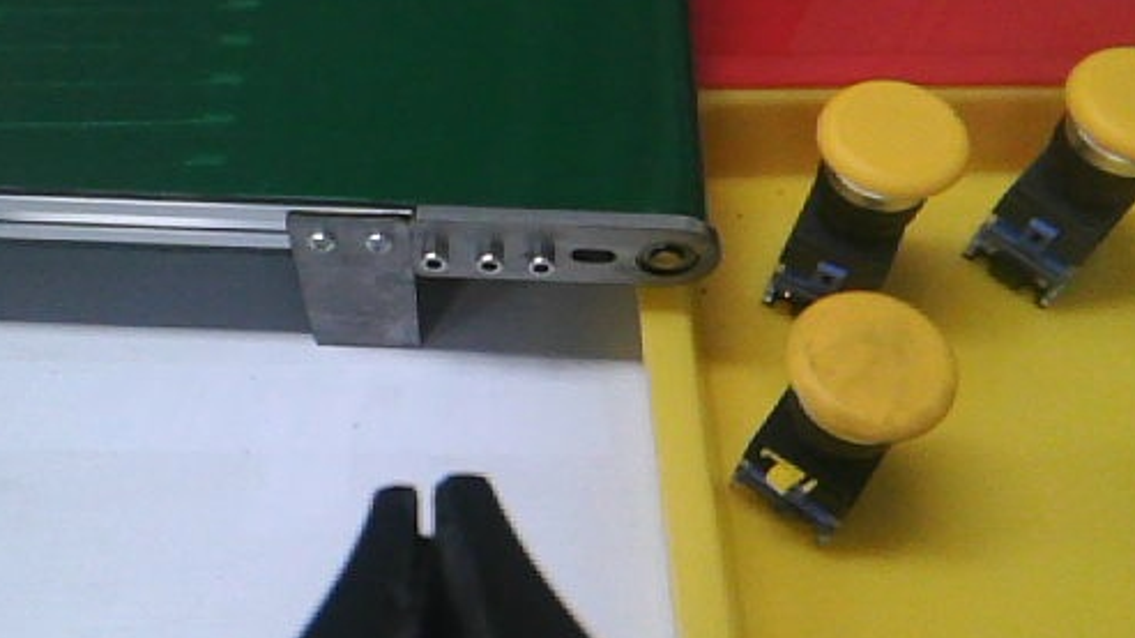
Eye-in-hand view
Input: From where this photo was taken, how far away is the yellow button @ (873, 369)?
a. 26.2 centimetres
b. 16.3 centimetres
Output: a
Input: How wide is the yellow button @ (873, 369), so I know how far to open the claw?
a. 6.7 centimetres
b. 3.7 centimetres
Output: b
